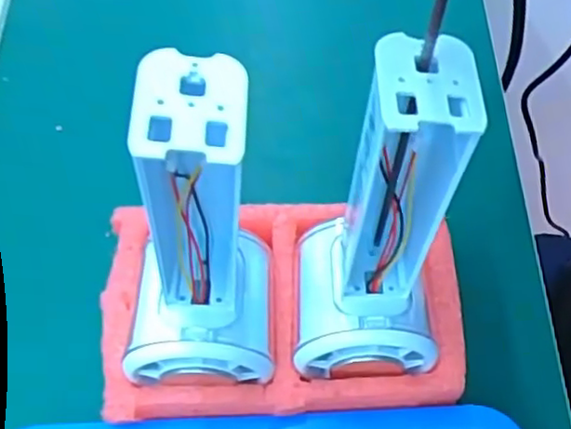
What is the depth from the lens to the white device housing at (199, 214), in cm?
19.7
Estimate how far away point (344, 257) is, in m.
0.188
